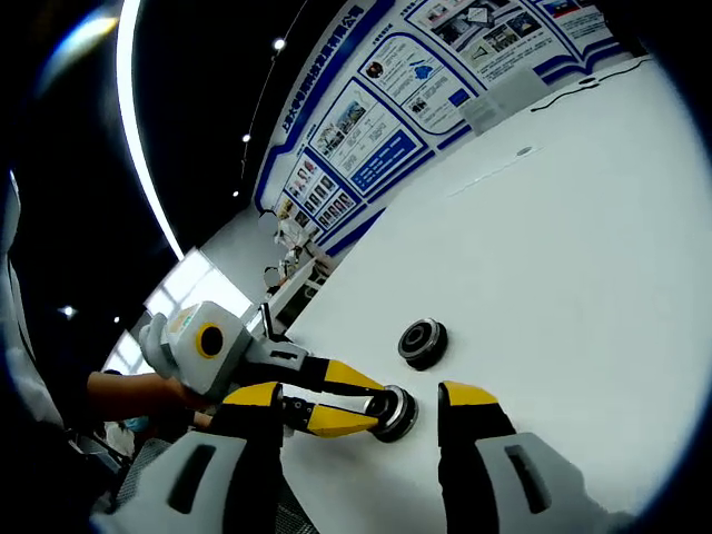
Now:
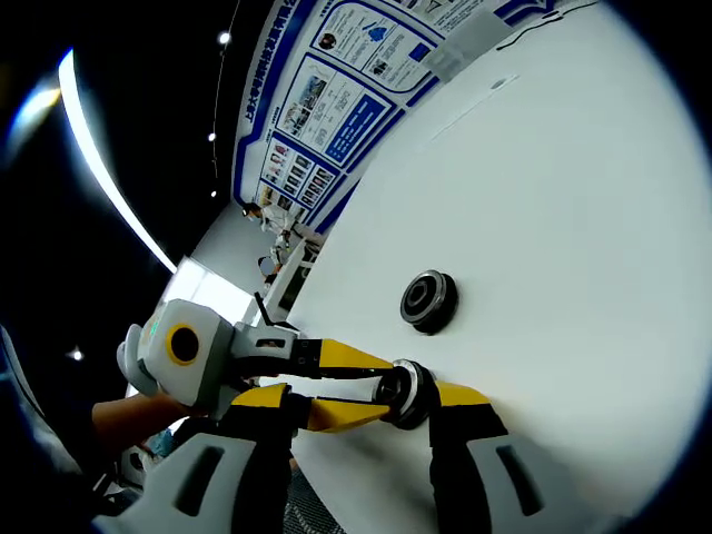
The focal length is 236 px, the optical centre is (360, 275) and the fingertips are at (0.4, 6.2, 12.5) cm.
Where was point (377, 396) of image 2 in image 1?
[367, 411]
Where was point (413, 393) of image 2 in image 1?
[397, 412]
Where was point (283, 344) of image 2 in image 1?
[295, 358]
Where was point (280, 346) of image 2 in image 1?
[292, 359]
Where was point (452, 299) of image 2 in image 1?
[442, 345]
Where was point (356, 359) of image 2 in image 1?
[355, 379]
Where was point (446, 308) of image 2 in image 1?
[436, 351]
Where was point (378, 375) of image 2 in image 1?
[370, 395]
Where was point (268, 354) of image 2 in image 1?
[280, 364]
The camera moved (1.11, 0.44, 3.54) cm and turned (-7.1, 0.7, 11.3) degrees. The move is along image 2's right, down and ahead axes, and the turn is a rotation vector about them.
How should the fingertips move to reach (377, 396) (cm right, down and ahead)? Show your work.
In image 1: (367, 411)
Lens distortion: too large to triangulate
Estimated depth ≈ 13.4 cm
Right of the camera ≈ 1.1 cm
Down from the camera ≈ 7.6 cm
Offset = (right, down, depth) − fingertips = (1.1, 7.6, 13.4) − (0.4, 6.2, 12.5) = (0.7, 1.4, 0.9) cm
Between the fingers? maybe
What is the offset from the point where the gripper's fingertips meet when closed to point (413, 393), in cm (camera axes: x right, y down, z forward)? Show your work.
In image 1: (397, 412)
Lens distortion: too large to triangulate
Estimated depth ≈ 11.5 cm
Right of the camera ≈ 2.9 cm
Down from the camera ≈ 6.4 cm
Offset = (right, down, depth) − fingertips = (2.9, 6.4, 11.5) − (0.4, 6.2, 12.5) = (2.5, 0.2, -1.0) cm
Between the fingers? maybe
